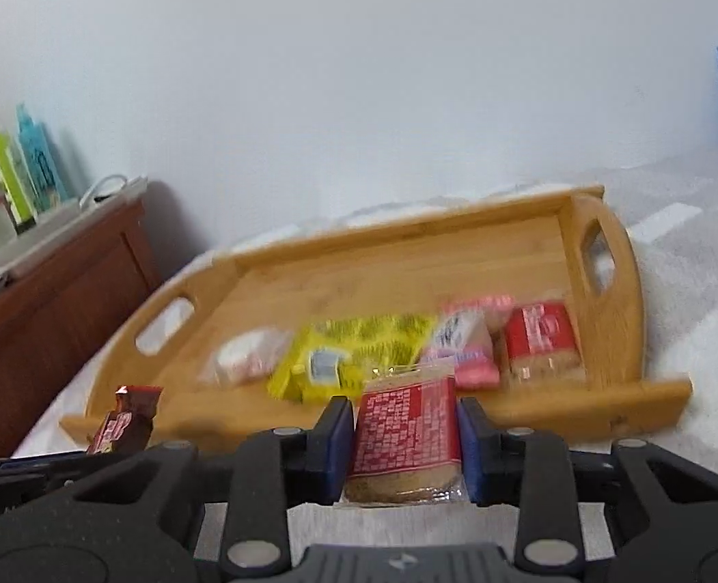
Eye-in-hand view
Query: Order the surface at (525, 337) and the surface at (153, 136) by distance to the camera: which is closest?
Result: surface at (525, 337)
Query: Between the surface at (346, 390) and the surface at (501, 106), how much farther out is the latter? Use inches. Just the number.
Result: 12.6
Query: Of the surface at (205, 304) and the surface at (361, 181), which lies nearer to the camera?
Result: surface at (205, 304)
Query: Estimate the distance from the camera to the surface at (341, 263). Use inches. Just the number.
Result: 17.5
